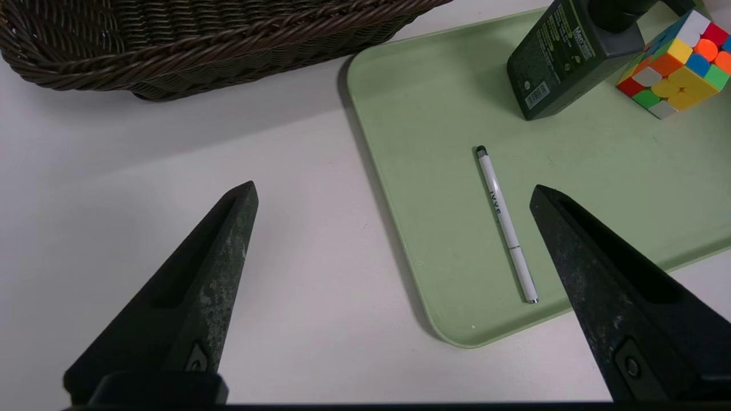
Measure the counter located at [171, 171] to the point at [579, 36], straight line. [mm] 325
how far the point at [531, 131] from the point at [657, 317]
[mm] 300
Who is nearer to the camera, the point at [173, 302] or the point at [319, 124]? point at [173, 302]
From the viewpoint of this shot, is the counter located at [171, 171] under 200 mm away? (yes/no) no
How far does the camera sit from the point at [531, 131]? [mm] 338
Relative to the point at [694, 356], how far back does the point at [579, 36] sit? [mm] 190
